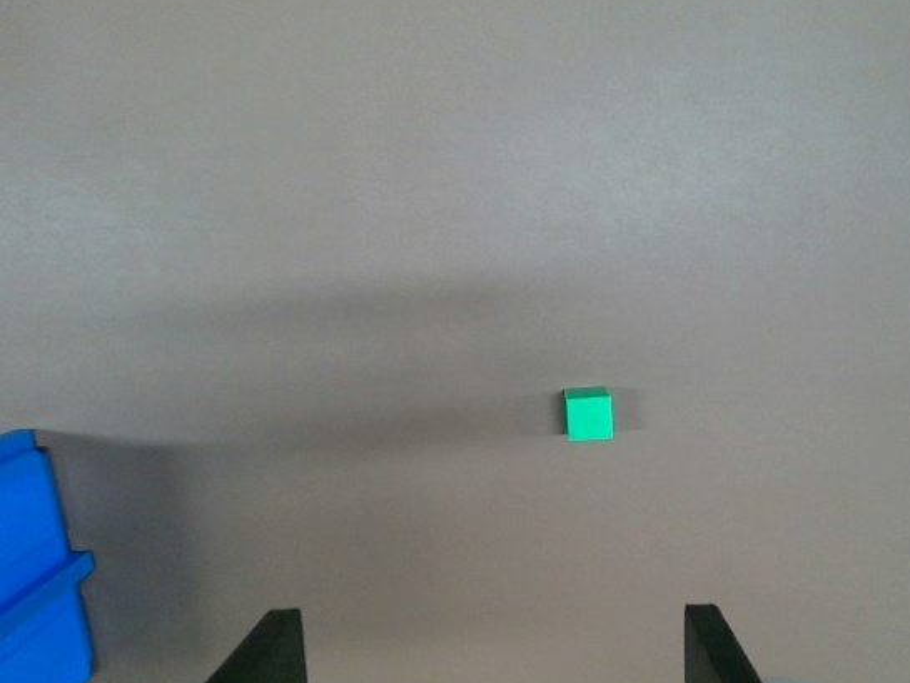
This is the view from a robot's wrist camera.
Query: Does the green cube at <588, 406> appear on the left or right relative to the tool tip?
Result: right
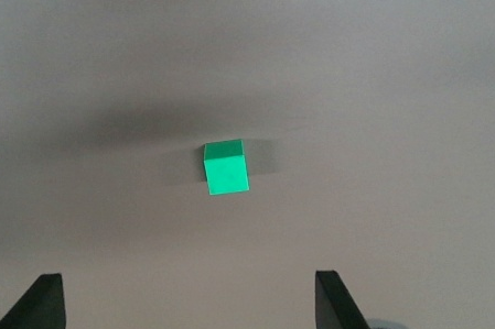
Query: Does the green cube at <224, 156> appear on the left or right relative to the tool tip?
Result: right
